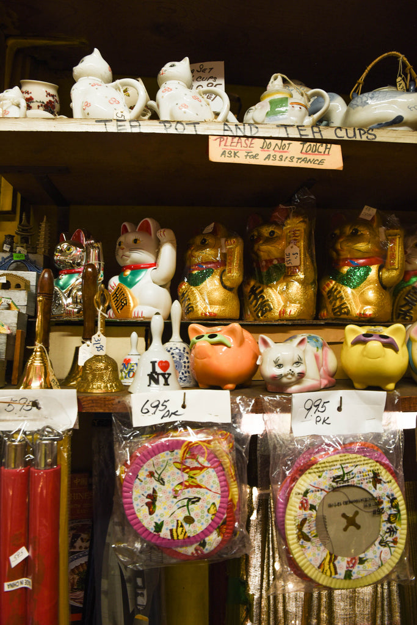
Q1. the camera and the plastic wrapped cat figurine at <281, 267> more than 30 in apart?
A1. yes

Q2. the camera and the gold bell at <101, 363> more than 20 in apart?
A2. yes

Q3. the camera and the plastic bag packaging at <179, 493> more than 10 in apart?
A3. yes

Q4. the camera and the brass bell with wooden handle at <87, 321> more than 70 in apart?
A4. no

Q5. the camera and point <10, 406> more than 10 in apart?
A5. yes

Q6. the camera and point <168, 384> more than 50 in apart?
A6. no

